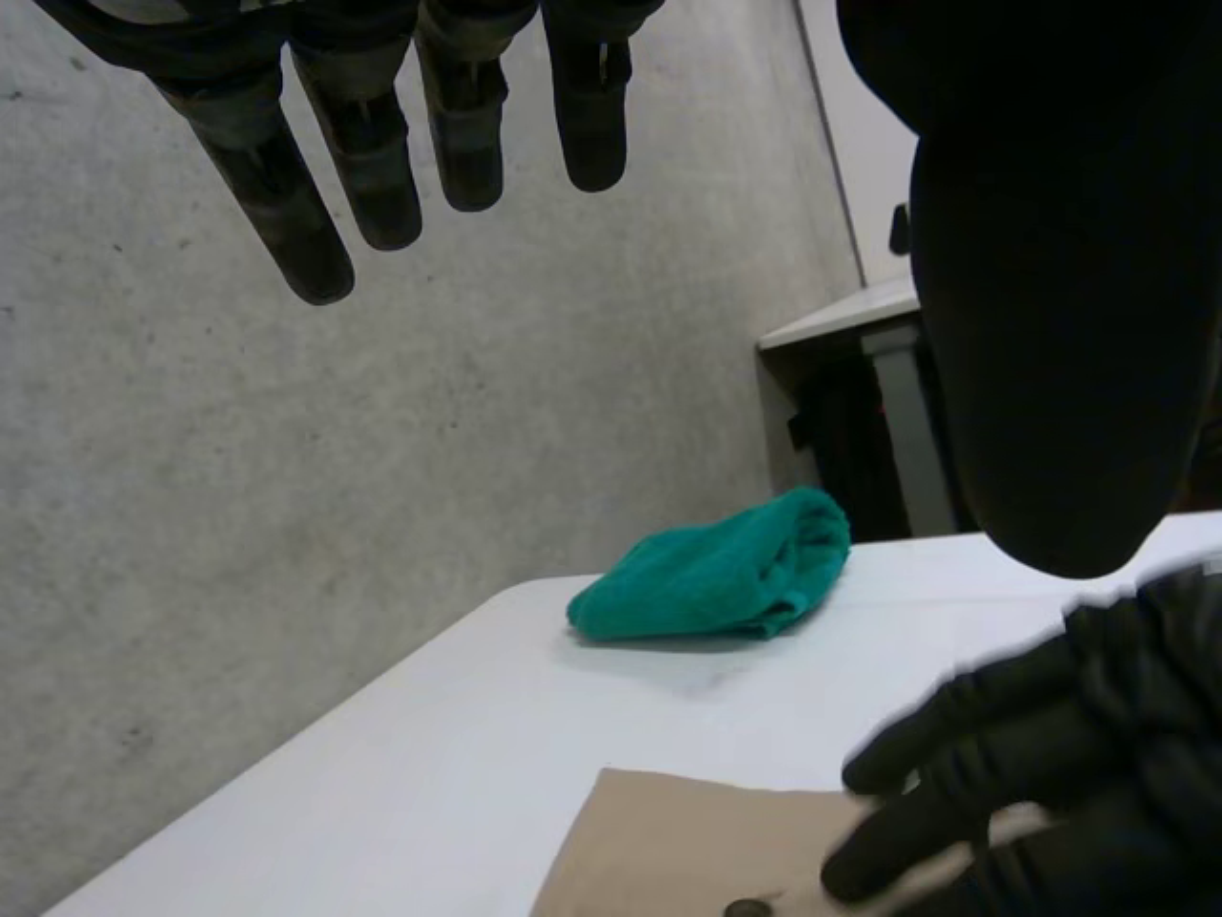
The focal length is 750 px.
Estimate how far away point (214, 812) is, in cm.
57.0
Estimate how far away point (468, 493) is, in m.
0.899
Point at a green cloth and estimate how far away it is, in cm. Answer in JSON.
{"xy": [745, 574], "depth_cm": 53.8}
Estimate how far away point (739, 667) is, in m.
0.533
